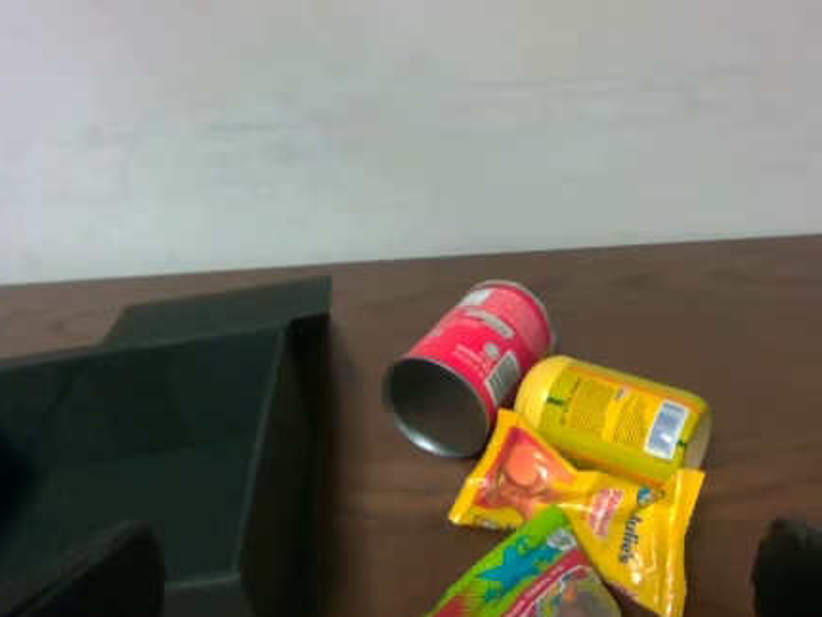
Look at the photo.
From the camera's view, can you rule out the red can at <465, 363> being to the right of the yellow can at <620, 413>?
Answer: Yes
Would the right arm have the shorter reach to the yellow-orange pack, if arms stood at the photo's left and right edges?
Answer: Yes
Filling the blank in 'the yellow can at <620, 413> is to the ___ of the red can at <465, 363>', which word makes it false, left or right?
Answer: Left
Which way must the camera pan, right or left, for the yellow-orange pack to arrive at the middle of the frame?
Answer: Right
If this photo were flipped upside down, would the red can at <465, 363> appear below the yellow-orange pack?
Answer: Yes
